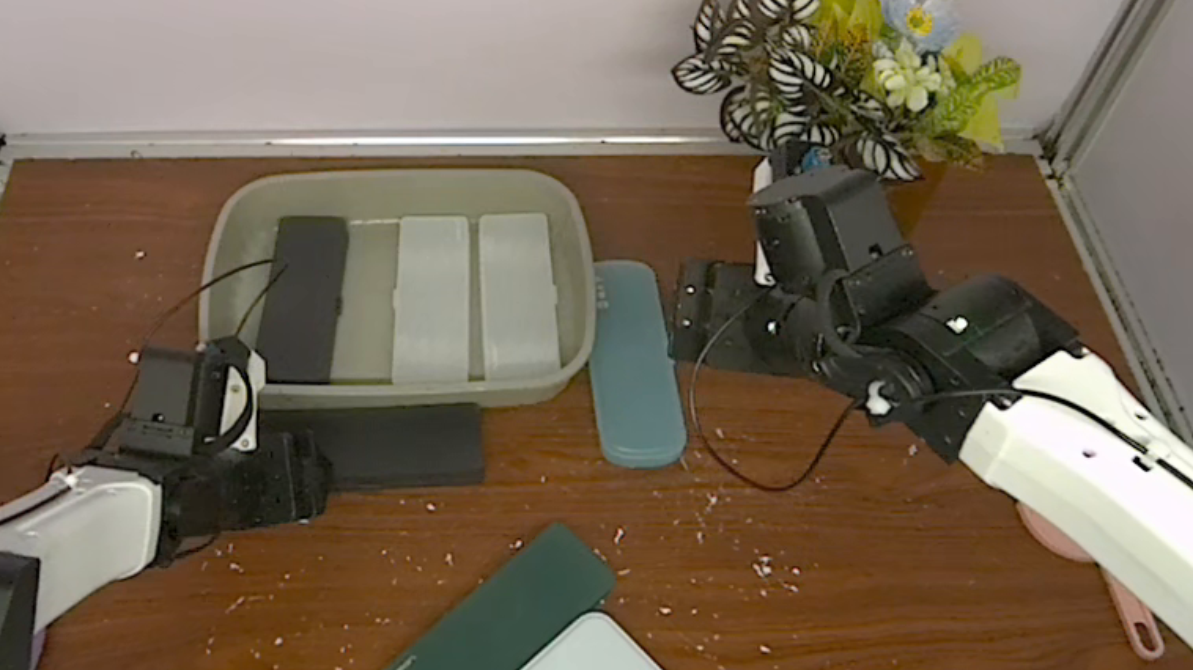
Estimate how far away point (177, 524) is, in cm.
69.8
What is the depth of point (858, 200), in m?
0.579
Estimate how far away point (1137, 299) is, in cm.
116.2
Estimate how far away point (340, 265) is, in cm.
113.7
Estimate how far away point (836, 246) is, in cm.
57.6
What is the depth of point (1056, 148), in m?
1.242
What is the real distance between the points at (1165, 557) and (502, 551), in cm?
55.1
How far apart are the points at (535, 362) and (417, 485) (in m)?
0.151
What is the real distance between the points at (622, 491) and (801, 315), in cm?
38.3
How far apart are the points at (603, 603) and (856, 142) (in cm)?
42.1
